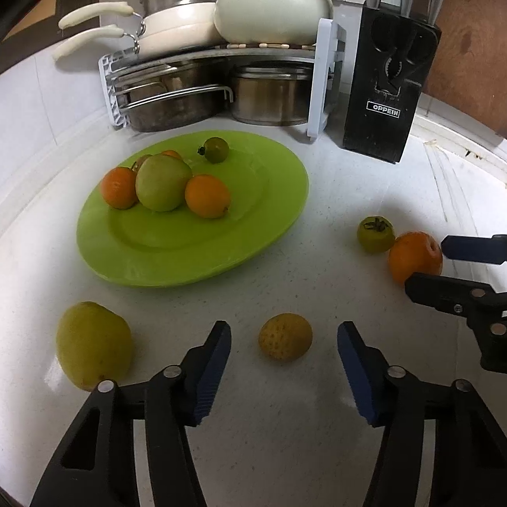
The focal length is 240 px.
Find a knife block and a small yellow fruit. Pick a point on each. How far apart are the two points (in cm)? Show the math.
Knife block: pixel (388, 86), depth ≈ 20.5 cm
Small yellow fruit: pixel (285, 336), depth ≈ 11.5 cm
Difference across the image ≈ 27.4 cm
Depth difference = 20.5 - 11.5 = 9.0 cm
Total distance = sqrt(difference across the image^2 + depth difference^2) = sqrt(27.4^2 + 9.0^2) = 28.8 cm
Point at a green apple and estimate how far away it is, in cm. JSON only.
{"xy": [163, 187], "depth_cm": 16.0}
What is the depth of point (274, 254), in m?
0.173
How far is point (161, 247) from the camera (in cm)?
16.3
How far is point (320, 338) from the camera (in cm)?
13.7
